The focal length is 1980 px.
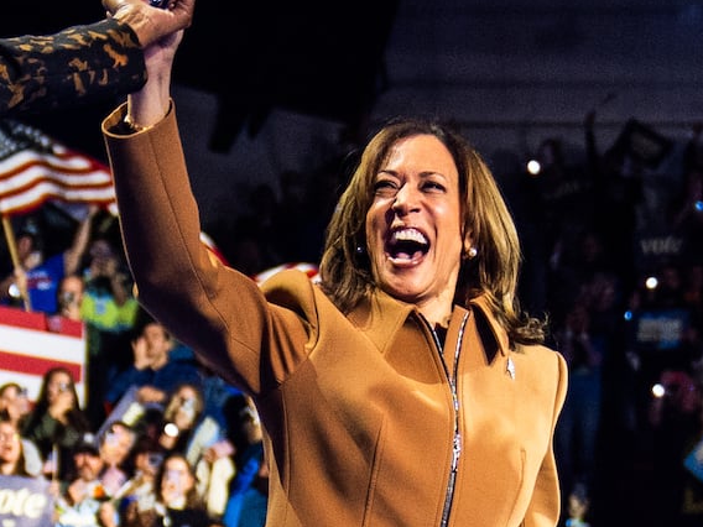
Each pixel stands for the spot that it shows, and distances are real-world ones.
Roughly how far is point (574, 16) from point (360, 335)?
9.54 m

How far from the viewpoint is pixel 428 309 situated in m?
2.91

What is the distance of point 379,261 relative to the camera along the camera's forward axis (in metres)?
2.92

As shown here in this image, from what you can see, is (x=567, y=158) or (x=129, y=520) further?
(x=567, y=158)

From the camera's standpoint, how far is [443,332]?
9.50ft

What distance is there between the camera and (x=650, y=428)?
8.86 meters

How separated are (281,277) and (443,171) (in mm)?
319

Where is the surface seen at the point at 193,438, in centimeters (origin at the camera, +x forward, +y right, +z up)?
(803, -64, -71)

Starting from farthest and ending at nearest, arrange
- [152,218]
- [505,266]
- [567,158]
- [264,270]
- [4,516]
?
[567,158], [264,270], [4,516], [505,266], [152,218]

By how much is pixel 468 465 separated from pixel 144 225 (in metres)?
0.56

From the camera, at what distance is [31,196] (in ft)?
29.4

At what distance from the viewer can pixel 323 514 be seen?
2.69 m

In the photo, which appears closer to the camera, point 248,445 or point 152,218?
point 152,218

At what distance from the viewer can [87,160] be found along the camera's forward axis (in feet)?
30.1

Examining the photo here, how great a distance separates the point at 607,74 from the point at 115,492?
5381 millimetres

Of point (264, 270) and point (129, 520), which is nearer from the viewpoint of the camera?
point (129, 520)

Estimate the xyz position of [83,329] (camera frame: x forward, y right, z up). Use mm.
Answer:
(8499, -1154, -287)

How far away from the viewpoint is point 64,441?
7715 mm

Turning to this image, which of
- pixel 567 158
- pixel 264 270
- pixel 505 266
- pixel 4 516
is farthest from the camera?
pixel 567 158

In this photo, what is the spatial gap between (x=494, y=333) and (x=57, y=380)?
510cm

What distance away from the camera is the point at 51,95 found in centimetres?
187

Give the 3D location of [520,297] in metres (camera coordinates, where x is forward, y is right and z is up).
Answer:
(9.12, 0.76, -0.15)

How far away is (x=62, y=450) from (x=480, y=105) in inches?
197
